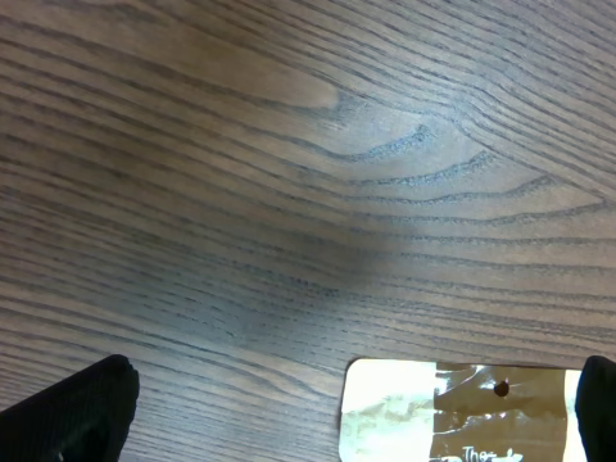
Q1. How far from the camera would you say the point at (279, 46) is? Reply in plain English.
A1. Close to 0.164 m.

Q2. How far from the camera would you say the point at (252, 112) is? Reply in plain English.
A2. Close to 0.171 m.

Q3. How far from the camera would you say the point at (589, 117) is? Reply in plain English.
A3. Close to 0.171 m.

